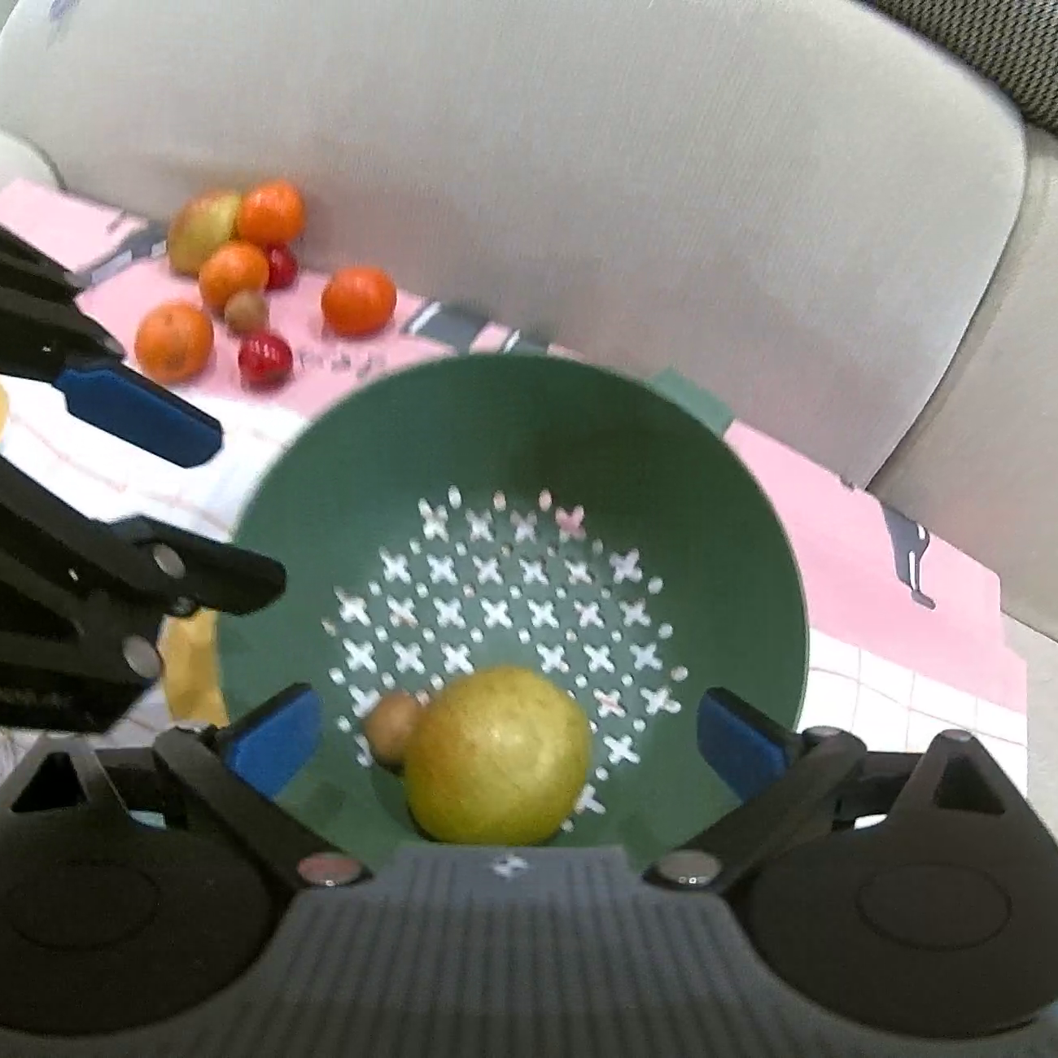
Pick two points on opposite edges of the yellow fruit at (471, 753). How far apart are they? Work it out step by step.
True size ≈ 6.1 cm
Edge pixels: (406, 751), (590, 759)
Size in the image = √((590 − 406)² + (759 − 751)²) = 184 px
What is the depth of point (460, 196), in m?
0.312
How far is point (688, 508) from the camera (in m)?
0.238
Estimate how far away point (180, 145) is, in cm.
33.2
